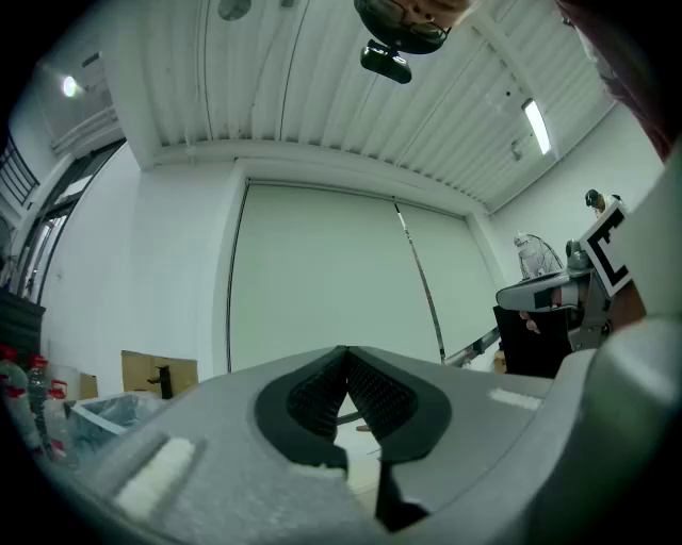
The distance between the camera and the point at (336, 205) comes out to 1.58 meters.
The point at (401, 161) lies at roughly 1.76 meters from the camera.
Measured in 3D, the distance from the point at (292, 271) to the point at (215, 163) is 1.33 meters.
